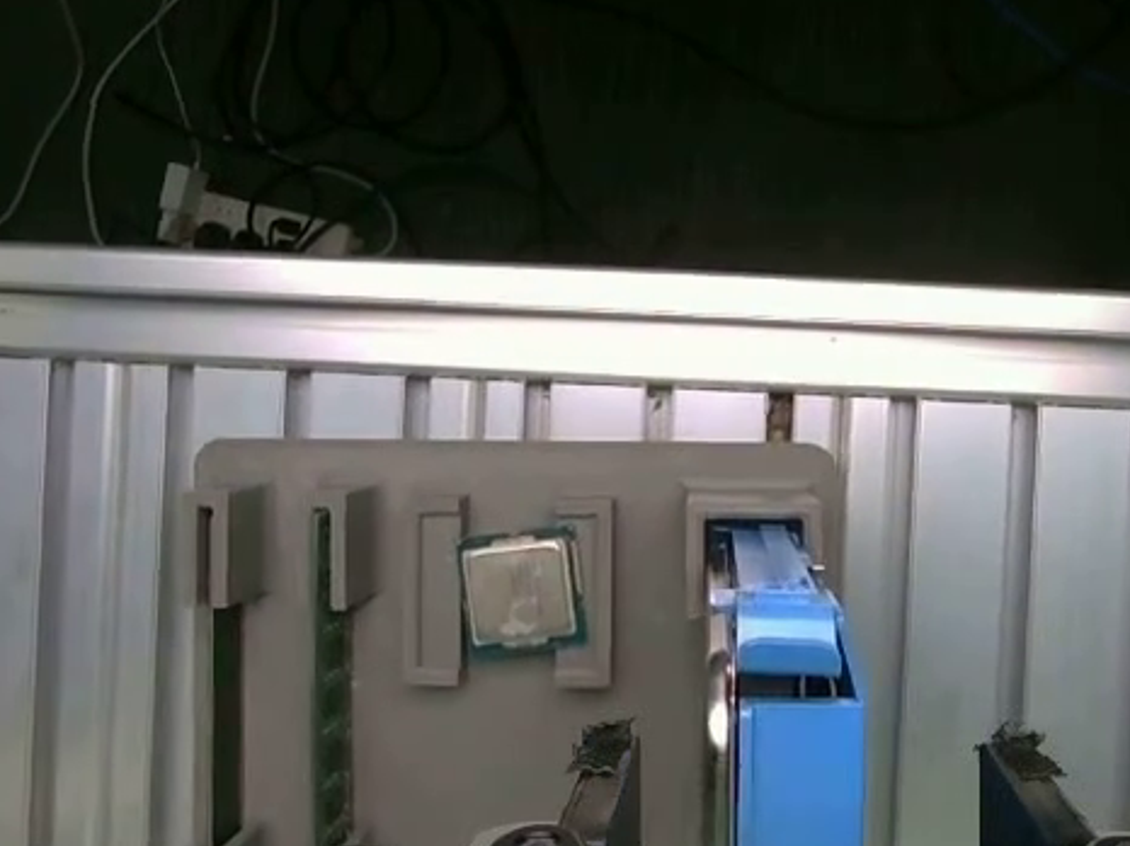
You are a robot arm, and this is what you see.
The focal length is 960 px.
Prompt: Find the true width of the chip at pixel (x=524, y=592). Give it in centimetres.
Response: 4 centimetres.

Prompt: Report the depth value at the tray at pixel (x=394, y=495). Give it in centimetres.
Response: 30 centimetres.

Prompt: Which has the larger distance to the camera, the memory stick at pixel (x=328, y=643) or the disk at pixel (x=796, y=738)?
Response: The memory stick.

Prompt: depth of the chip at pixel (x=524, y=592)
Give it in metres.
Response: 0.29 metres.

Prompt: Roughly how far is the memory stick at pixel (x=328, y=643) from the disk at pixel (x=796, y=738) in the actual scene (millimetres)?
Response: 186 millimetres.

